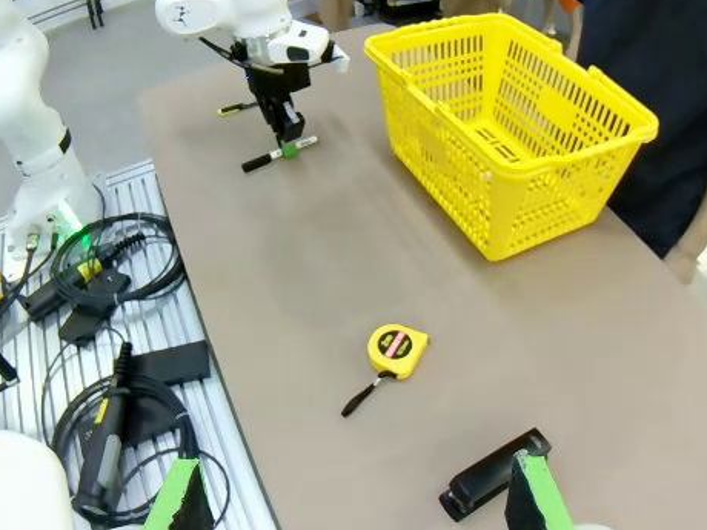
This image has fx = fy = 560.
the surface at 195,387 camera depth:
76.6cm
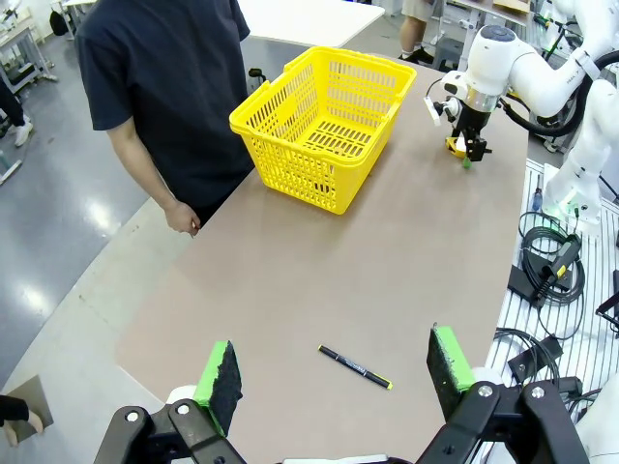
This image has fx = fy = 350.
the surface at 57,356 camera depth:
136.2cm
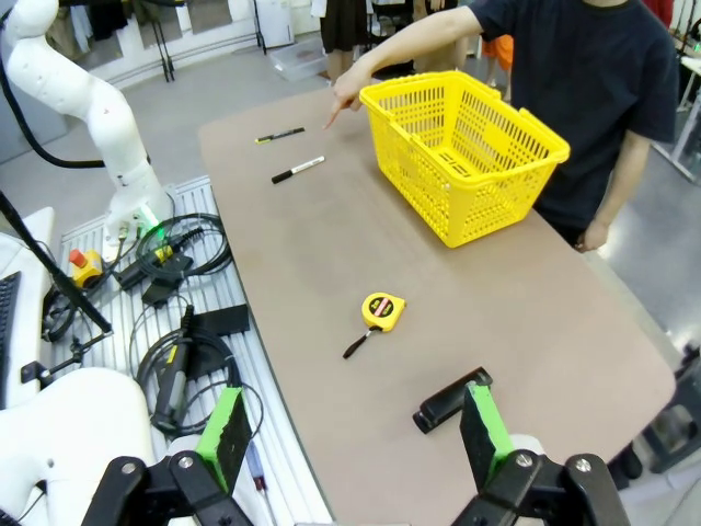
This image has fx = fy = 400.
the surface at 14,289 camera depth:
78.1cm
